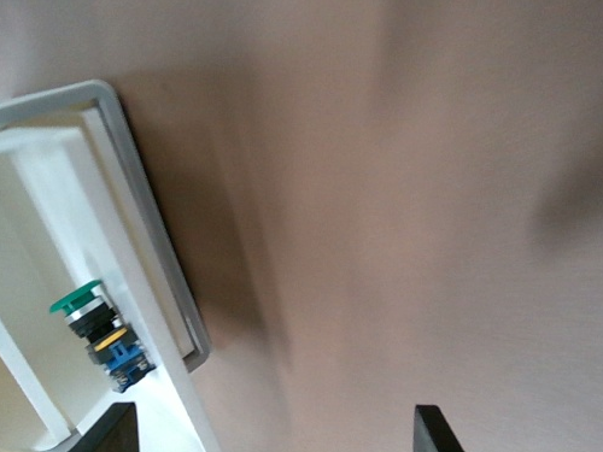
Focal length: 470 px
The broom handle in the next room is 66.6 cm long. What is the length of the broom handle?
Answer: 66.6 cm.
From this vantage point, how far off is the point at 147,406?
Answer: 43.3 centimeters
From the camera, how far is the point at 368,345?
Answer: 27.5 centimeters
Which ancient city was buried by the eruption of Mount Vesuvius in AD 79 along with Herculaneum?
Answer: Pompeii was buried along with Herculaneum.
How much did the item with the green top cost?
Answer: Can't tell from the photo.
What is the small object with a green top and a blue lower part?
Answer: It looks like an industrial push button.
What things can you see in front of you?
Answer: I can see a push button, a white container with a grey rim, a plain pinkish-brown surface and the tips of my gripper.
